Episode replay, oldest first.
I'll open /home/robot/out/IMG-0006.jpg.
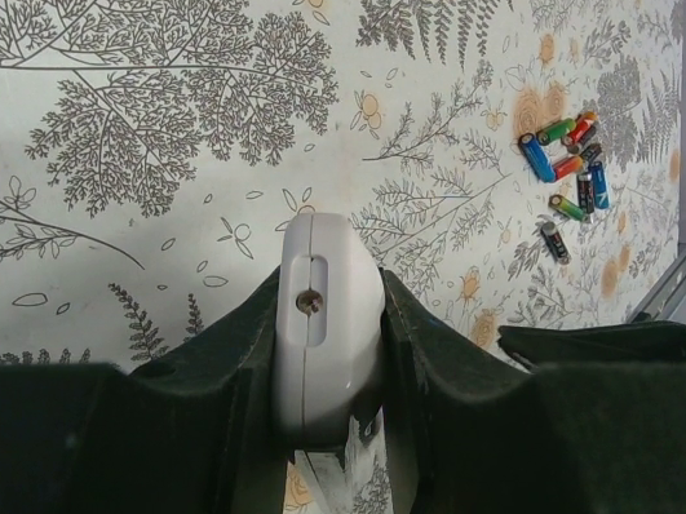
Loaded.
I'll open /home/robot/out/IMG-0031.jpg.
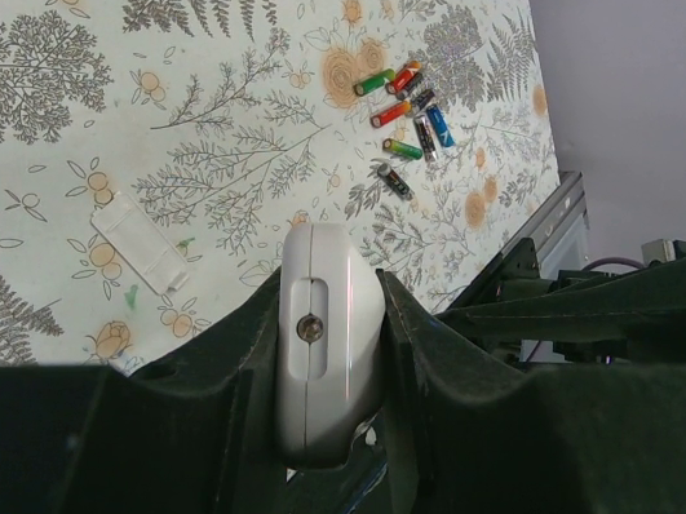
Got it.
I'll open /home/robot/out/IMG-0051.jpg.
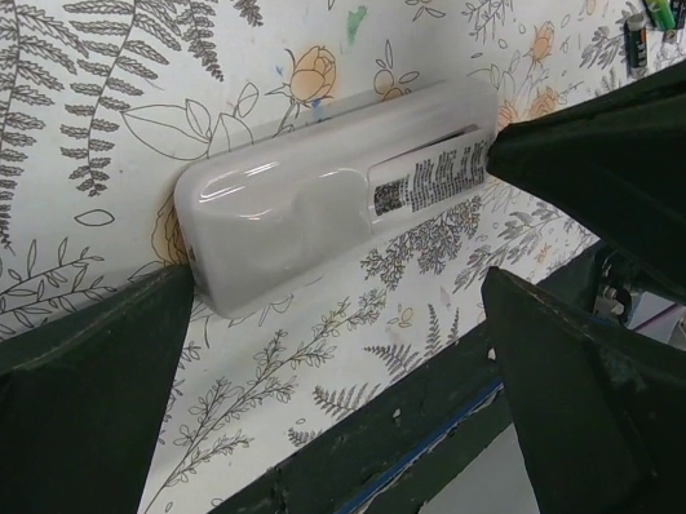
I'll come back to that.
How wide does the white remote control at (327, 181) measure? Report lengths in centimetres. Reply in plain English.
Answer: Edge to edge, the white remote control at (327, 181) spans 4.2 cm.
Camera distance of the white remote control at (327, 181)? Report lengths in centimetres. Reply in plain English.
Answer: Along the camera's viewing axis, the white remote control at (327, 181) is 14.9 cm out.
